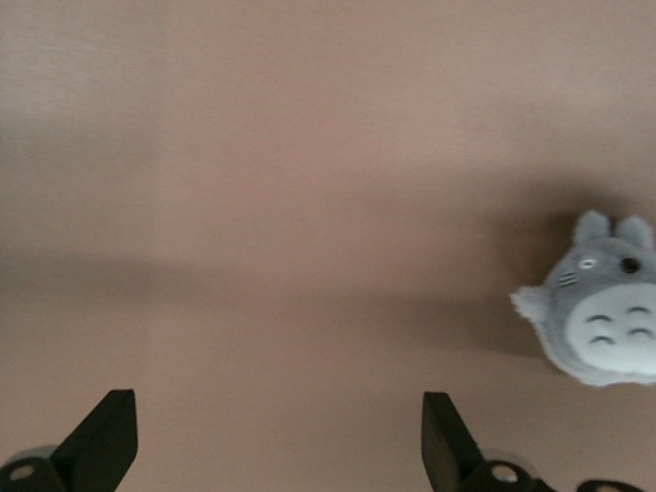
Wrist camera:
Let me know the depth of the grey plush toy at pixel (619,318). roughly 29.1cm
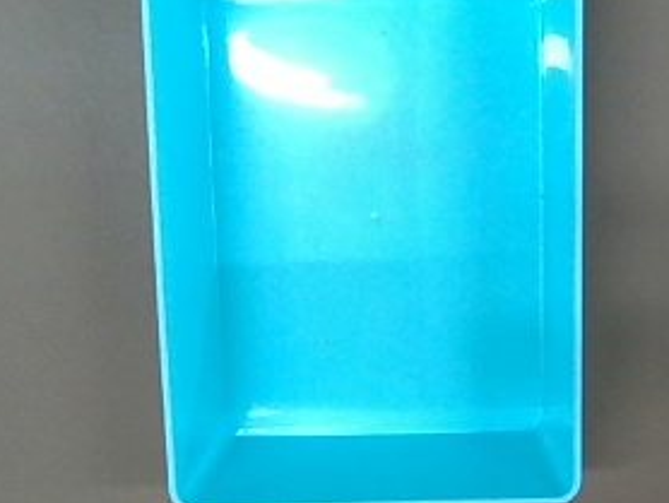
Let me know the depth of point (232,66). roughly 62.0cm
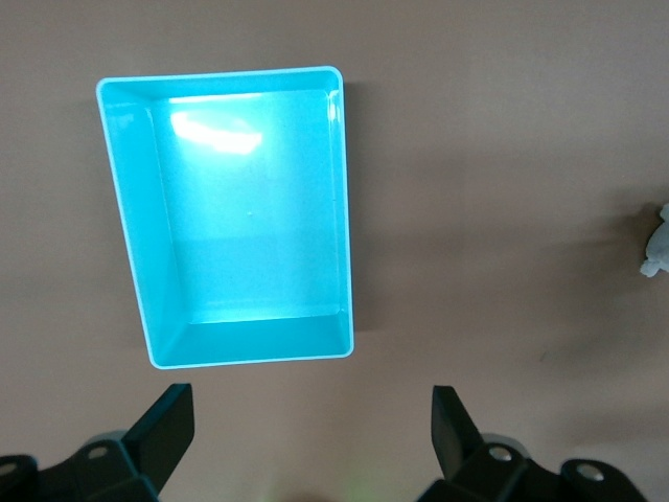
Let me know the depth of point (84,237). roughly 52.9cm
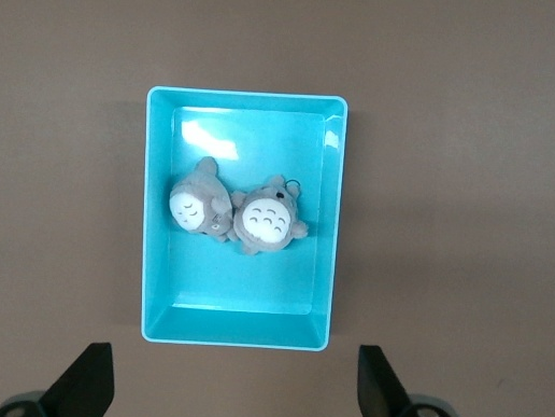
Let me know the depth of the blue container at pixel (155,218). roughly 54.7cm
